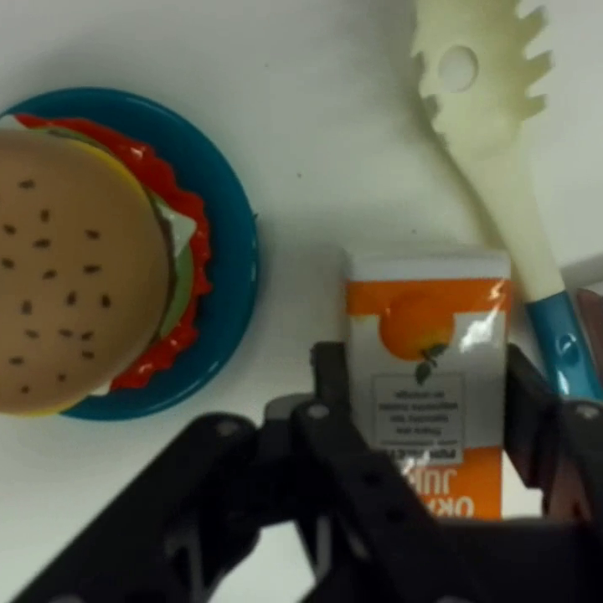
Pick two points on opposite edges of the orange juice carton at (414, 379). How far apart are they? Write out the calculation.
Real size ≈ 3.7 cm
Opposite edges: (350, 376), (504, 384)
Size in pixels = sqrt((504 - 350)^2 + (384 - 376)^2) = 154 px
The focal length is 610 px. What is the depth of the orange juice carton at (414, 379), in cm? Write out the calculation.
Depth = focal length * real size / size in pixels = 610 * 3.7 / 154 = 14.7 cm
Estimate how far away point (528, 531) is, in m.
0.09
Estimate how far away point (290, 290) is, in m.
0.19
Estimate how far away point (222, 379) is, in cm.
19.3
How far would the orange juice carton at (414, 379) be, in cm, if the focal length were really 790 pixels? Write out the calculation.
Depth = focal length * real size / size in pixels = 790 * 3.7 / 154 = 19.0 cm
